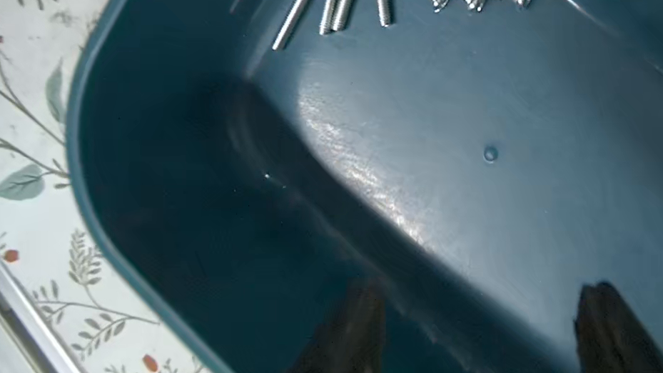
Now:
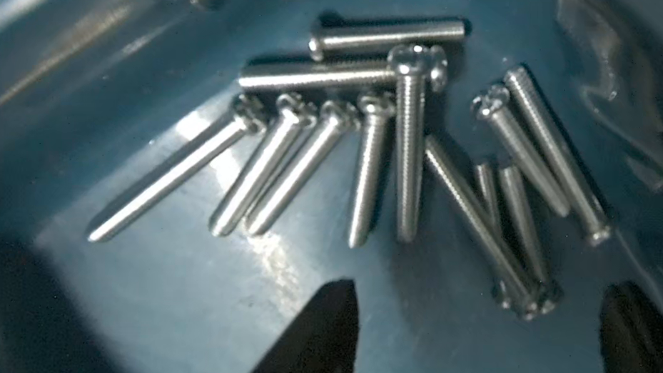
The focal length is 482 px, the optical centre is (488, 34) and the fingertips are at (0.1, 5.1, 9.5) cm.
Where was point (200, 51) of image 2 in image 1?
out of view
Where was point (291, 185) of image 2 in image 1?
out of view
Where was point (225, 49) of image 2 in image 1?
out of view
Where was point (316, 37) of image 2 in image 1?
out of view
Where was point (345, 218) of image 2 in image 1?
[376, 11]
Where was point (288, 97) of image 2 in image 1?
out of view
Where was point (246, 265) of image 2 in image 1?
[342, 49]
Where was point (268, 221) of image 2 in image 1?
[344, 20]
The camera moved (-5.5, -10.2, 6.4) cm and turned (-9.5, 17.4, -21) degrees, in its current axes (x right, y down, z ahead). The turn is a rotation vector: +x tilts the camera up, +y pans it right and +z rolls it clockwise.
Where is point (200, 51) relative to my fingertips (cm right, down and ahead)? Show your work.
In image 1: out of view, so can't triangulate
Estimated depth ≈ 9.6 cm
Right of the camera = (x - centre x) × depth / focal length = (200 - 488) × 9.6 / 482 = -5.7 cm
Down from the camera = (y - centre y) × depth / focal length = (51 - 34) × 9.6 / 482 = 0.3 cm
From the fingertips = (right, down, depth) - fingertips = (-5.7, 0.3, 9.6) - (0.1, 5.1, 9.5) = (-5.8, -4.8, 0.1) cm
Is that point where the fingertips would close? no
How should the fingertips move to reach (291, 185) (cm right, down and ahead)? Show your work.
In image 1: out of view, so can't triangulate
Estimated depth ≈ 10.5 cm
Right of the camera ≈ -4.3 cm
Down from the camera ≈ 3.1 cm
From the fingertips = (right, down, depth) - fingertips = (-4.3, 3.1, 10.5) - (0.1, 5.1, 9.5) = (-4.4, -2.0, 1.0) cm
Is that point where the fingertips would close? no
